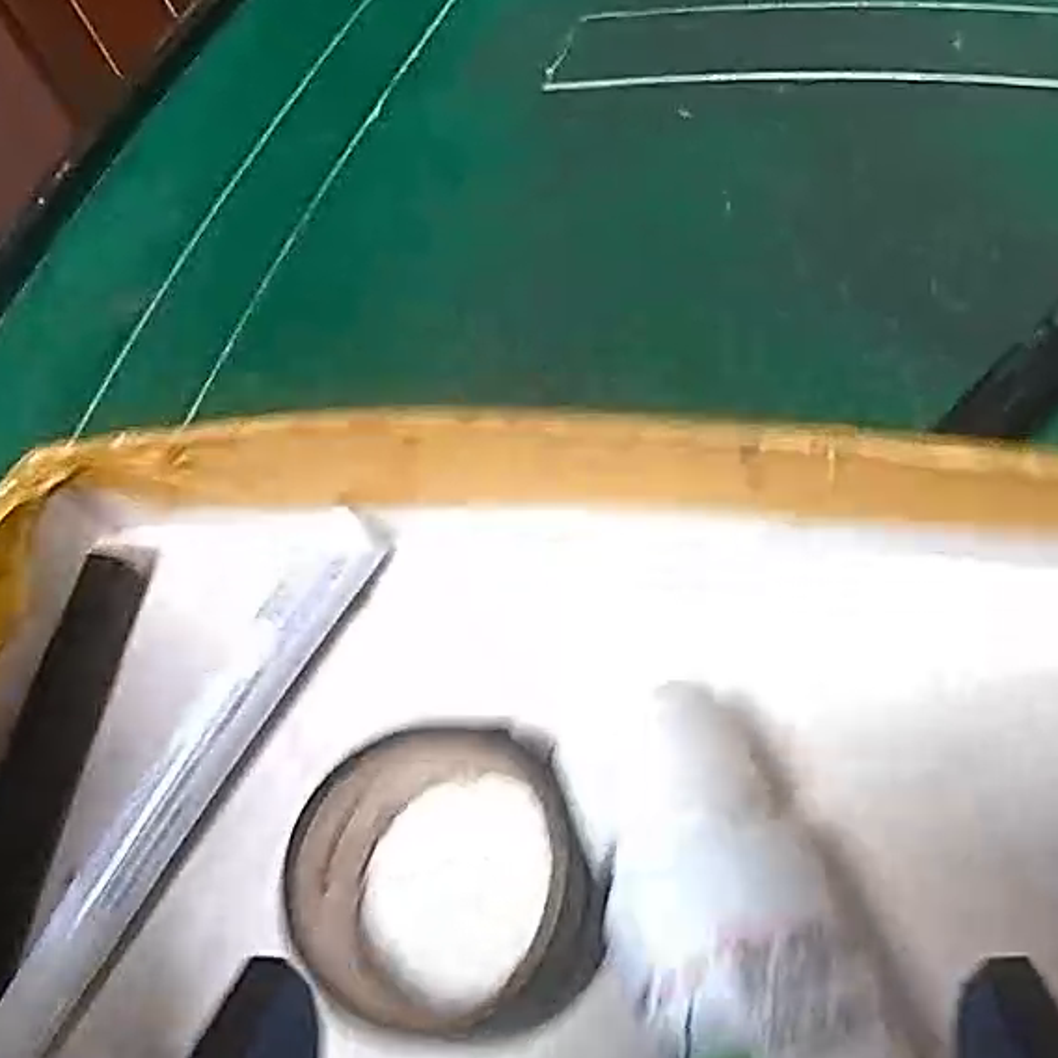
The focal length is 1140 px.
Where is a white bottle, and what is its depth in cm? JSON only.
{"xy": [734, 935], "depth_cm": 15.4}
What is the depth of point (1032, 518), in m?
0.177
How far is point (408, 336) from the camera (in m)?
0.293
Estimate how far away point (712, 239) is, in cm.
28.4
